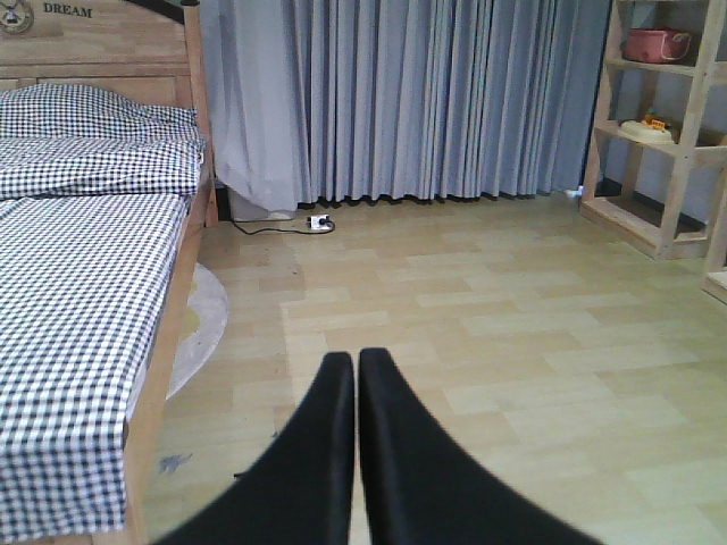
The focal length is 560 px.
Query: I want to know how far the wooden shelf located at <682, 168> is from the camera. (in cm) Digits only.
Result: 238
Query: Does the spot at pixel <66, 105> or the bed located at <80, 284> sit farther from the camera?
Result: spot at pixel <66, 105>
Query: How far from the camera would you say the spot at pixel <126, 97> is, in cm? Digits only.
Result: 255
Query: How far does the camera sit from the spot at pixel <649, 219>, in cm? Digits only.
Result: 281
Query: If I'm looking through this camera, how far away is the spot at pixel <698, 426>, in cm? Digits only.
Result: 153
